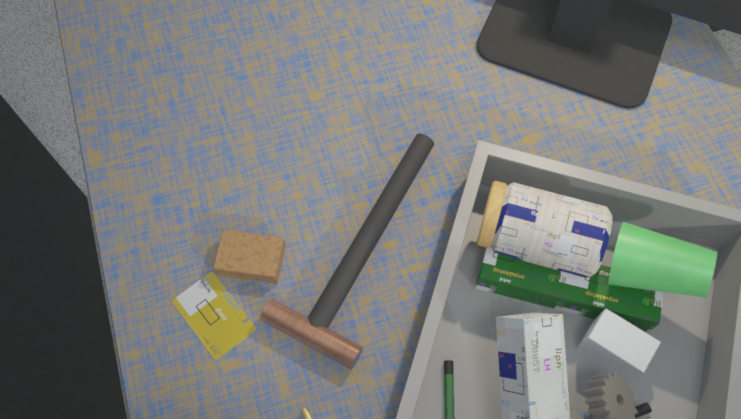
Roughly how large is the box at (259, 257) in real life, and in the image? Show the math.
True size ≈ 7.2 cm
Edge pixels: (217, 252), (282, 261)
Apparent size = √((282 - 217)² + (261 - 252)²) = 66 px
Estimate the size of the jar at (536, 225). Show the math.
True size ≈ 11.9 cm
Edge pixels: (485, 211), (606, 245)
Apparent size = √((606 - 485)² + (245 - 211)²) = 126 px
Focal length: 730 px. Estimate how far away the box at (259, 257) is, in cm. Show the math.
Depth = focal length × true size / apparent size = 730 × 7.2 / 66 = 79.6 cm
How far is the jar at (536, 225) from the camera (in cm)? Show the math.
Depth = focal length × true size / apparent size = 730 × 11.9 / 126 = 68.9 cm
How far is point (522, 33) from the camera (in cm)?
93.5
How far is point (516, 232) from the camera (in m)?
0.718
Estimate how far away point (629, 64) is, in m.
0.913
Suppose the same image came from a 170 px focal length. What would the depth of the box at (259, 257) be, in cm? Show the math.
Depth = focal length × true size / apparent size = 170 × 7.2 / 66 = 18.5 cm
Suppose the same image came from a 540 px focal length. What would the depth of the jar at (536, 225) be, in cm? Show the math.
Depth = focal length × true size / apparent size = 540 × 11.9 / 126 = 51.0 cm
